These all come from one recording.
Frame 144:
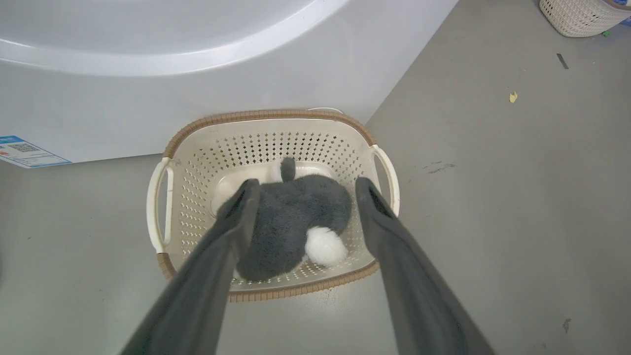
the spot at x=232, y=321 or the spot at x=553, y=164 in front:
The spot at x=232, y=321
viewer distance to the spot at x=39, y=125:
0.29 m
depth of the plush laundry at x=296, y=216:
0.34 m
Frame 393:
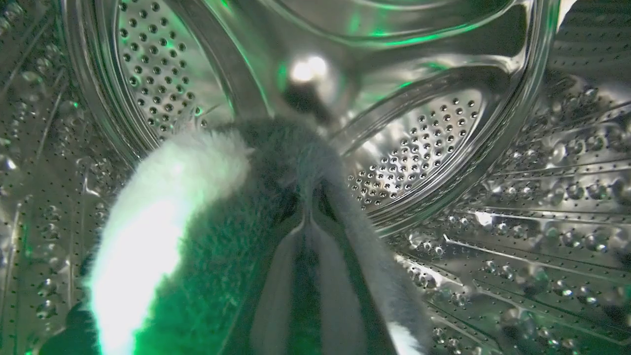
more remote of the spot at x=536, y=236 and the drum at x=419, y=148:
The drum at x=419, y=148
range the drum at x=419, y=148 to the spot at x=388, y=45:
0.15 m
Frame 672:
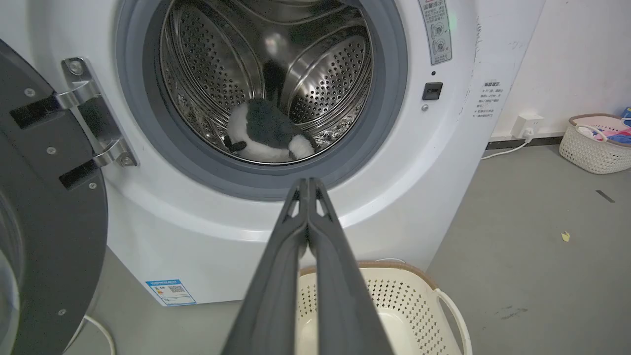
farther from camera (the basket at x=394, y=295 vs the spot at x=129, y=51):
The basket at x=394, y=295
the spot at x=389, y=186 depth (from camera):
0.39 m
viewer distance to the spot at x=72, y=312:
0.28 m
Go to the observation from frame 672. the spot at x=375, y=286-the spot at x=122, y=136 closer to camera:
The spot at x=122, y=136
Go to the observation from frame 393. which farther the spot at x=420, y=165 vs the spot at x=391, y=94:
The spot at x=420, y=165
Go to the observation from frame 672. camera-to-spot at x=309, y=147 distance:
0.54 m
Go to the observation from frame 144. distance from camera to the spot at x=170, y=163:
0.31 m
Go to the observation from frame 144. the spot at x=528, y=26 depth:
0.77 m
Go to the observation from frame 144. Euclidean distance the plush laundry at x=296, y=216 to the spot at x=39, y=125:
0.35 m
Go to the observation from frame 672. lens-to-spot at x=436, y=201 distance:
0.40 m
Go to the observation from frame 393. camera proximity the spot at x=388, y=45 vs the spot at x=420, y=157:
The spot at x=388, y=45
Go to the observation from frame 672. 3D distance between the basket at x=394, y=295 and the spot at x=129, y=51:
0.60 m
